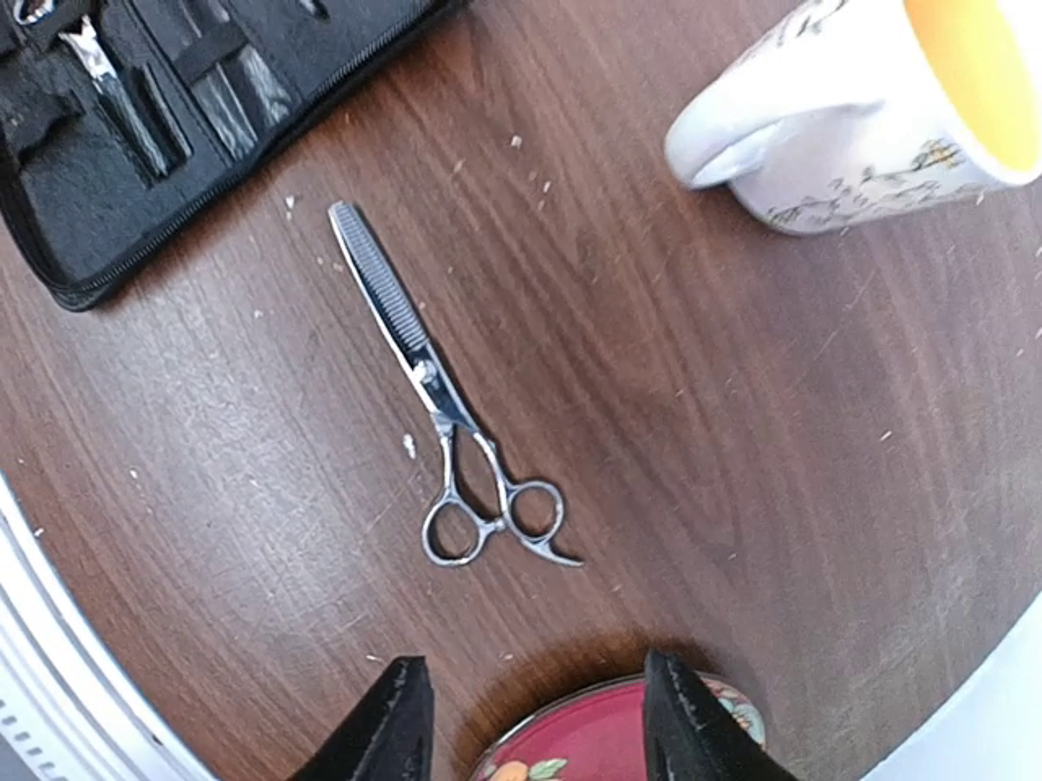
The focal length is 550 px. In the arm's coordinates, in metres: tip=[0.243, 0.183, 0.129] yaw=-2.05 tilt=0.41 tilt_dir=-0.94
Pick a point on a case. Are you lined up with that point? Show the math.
Case: at (142, 106)
Going straight down, the gripper lands at: (478, 518)
Offset right in the picture ~ -0.137 m
Offset up in the picture ~ 0.169 m
Picture right, in the arm's axes = (cos(yaw), sin(yaw)) = (cos(-2.05), sin(-2.05)) = (-0.461, -0.887)
Picture up, in the arm's axes = (-sin(yaw), cos(yaw)) = (0.887, -0.461)
Move = offset right * picture right + offset up * picture up = -0.137 * (-0.461, -0.887) + 0.169 * (0.887, -0.461) = (0.213, 0.044) m
Target = tip + move = (0.243, 0.183) + (0.213, 0.044) = (0.456, 0.227) m
Length of the move = sqrt(0.213**2 + 0.044**2) = 0.217 m
Lined up (within 0.02 m)? 0.217 >= 0.02, so no
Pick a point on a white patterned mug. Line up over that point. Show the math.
White patterned mug: at (873, 109)
Going straight down, the gripper lands at: (478, 518)
Offset right in the picture ~ 0.103 m
Offset up in the picture ~ 0.129 m
Picture right, in the arm's axes = (cos(yaw), sin(yaw)) = (cos(-2.05), sin(-2.05)) = (-0.461, -0.887)
Picture up, in the arm's axes = (-sin(yaw), cos(yaw)) = (0.887, -0.461)
Move = offset right * picture right + offset up * picture up = 0.103 * (-0.461, -0.887) + 0.129 * (0.887, -0.461) = (0.067, -0.151) m
Target = tip + move = (0.243, 0.183) + (0.067, -0.151) = (0.310, 0.032) m
Length of the move = sqrt(0.067**2 + (-0.151)**2) = 0.165 m
Lined up before moving (within 0.02 m)? 0.165 >= 0.02, so no
